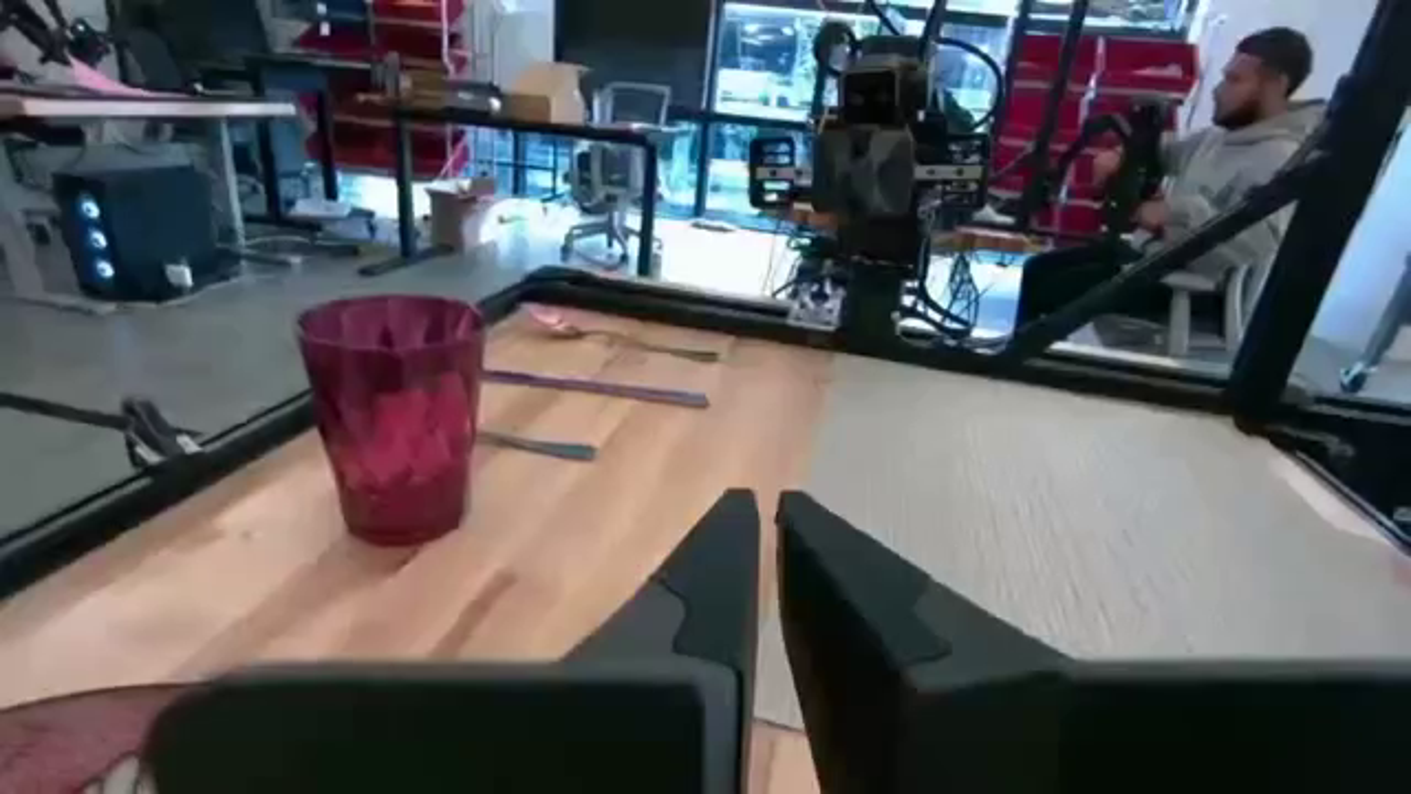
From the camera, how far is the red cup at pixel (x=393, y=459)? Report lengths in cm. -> 35.2 centimeters
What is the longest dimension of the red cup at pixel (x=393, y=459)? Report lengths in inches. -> 5.3 inches
